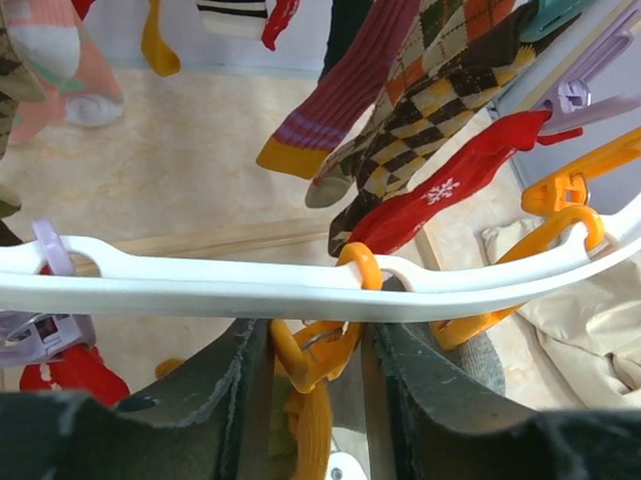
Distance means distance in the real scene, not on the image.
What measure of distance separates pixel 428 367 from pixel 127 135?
57.5 centimetres

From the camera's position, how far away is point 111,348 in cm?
48.3

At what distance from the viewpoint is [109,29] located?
0.61m

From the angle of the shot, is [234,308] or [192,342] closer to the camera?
[234,308]

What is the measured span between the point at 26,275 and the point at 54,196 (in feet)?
1.61

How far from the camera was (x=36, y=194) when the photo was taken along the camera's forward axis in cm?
52.4

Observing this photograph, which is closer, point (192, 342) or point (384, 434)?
point (384, 434)

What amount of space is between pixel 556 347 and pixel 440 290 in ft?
1.91

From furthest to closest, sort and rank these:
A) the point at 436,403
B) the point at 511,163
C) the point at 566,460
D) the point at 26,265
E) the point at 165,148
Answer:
1. the point at 511,163
2. the point at 165,148
3. the point at 26,265
4. the point at 436,403
5. the point at 566,460

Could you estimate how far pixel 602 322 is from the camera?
598mm

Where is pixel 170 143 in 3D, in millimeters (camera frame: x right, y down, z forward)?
(-180, -116, 605)

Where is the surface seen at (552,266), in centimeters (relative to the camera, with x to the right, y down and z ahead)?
(6.0, 0.7, 13.0)

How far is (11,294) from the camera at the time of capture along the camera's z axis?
0.312 ft

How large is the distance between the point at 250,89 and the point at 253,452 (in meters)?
0.64

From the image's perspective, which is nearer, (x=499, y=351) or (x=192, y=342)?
(x=192, y=342)

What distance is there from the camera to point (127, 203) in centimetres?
55.5

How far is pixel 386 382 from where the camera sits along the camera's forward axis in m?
0.09

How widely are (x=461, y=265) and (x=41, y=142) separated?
527 mm

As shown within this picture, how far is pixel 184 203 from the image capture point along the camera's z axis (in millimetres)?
579

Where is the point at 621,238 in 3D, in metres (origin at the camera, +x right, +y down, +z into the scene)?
(0.084, -0.001, 0.140)

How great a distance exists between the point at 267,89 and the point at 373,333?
2.051 feet

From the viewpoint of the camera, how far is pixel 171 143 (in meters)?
0.61

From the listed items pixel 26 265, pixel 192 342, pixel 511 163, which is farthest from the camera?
pixel 511 163
